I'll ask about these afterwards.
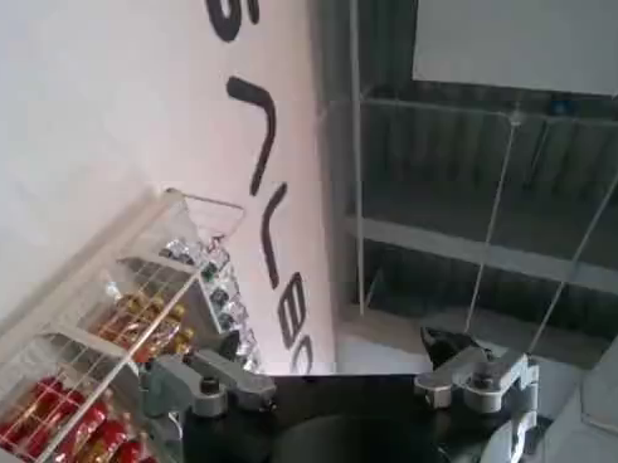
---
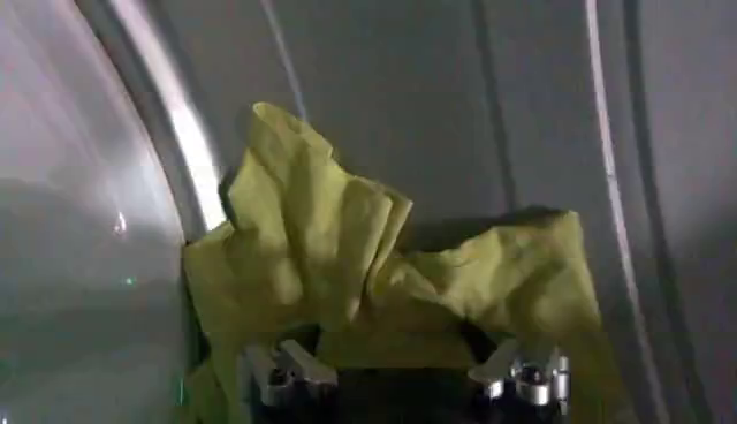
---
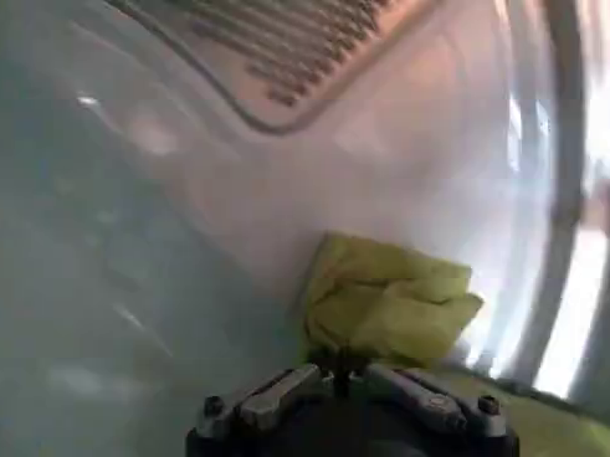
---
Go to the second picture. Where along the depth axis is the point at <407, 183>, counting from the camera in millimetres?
184 mm
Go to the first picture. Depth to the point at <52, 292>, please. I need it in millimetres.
762 mm
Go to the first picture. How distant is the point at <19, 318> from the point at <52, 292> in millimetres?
69 mm
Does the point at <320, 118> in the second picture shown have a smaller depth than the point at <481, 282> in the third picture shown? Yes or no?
yes
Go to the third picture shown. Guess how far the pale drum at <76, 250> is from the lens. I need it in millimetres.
178 mm
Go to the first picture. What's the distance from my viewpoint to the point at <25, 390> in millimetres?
675 mm
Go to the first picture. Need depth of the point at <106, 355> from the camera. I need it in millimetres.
707 mm
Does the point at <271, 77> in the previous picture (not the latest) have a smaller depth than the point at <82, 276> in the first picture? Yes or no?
yes
